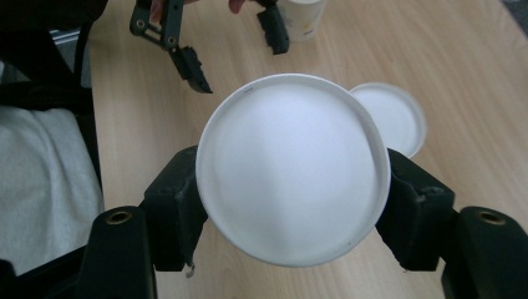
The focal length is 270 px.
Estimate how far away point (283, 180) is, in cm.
7.7
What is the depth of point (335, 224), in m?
0.07
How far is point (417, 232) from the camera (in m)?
0.07
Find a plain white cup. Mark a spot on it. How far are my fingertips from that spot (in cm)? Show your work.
Where the fingertips would meet: at (284, 165), depth ≈ 11.2 cm
Plain white cup: at (293, 168), depth ≈ 7.7 cm
Ahead = object depth - fingertip depth = 7.7 - 11.2 = -3.5 cm
Right of the fingertips ≈ 0.0 cm
Down from the fingertips ≈ -0.1 cm
Total distance = √(ahead² + right² + down²) = √((-3.5)² + 0.0² + (-0.1)²) = 3.5 cm
